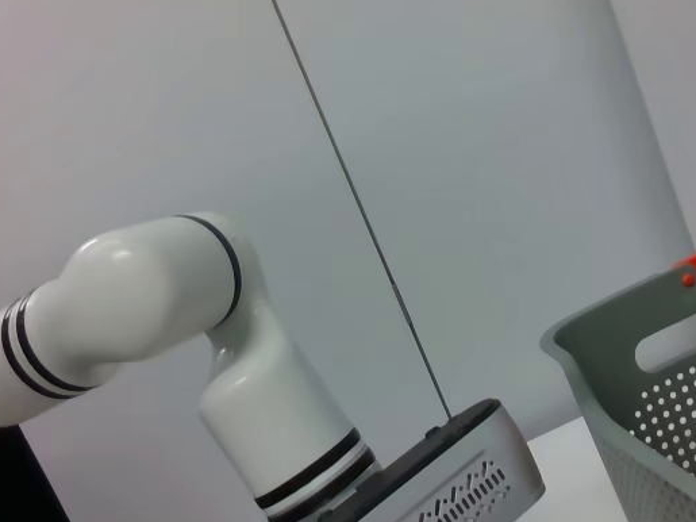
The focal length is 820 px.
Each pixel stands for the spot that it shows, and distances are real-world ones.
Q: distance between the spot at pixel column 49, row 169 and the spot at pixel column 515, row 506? ~57.5 cm
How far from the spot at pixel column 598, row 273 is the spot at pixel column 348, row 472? ~52.8 cm
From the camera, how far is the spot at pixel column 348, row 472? ~40.0 cm
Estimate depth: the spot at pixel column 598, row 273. ~85.0 cm
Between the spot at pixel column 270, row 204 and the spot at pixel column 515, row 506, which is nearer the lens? the spot at pixel column 515, row 506
